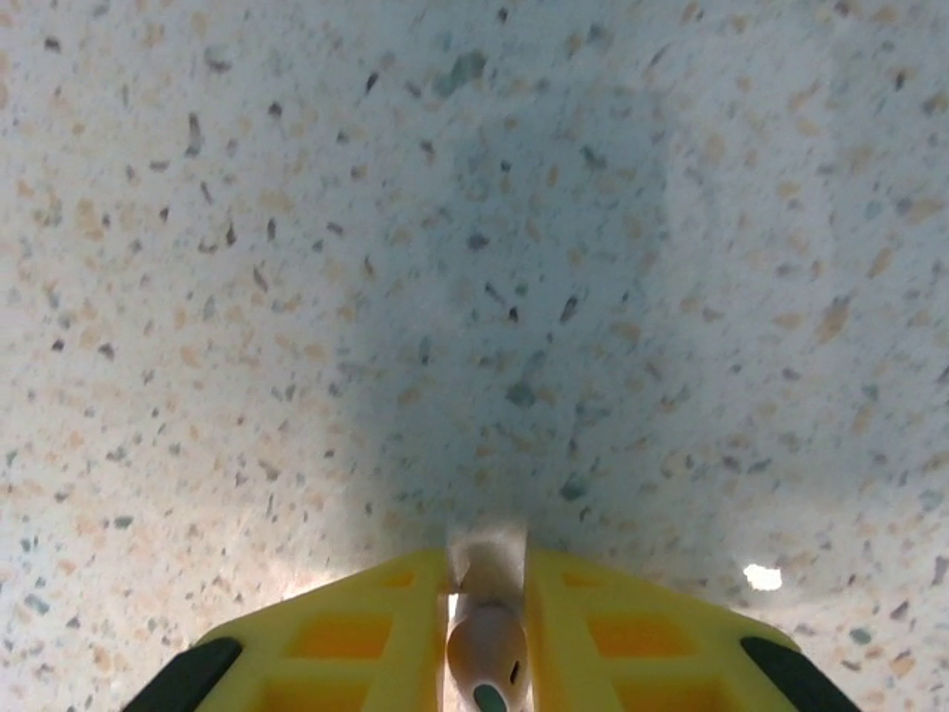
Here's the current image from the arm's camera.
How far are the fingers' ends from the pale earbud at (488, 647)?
0.010 m

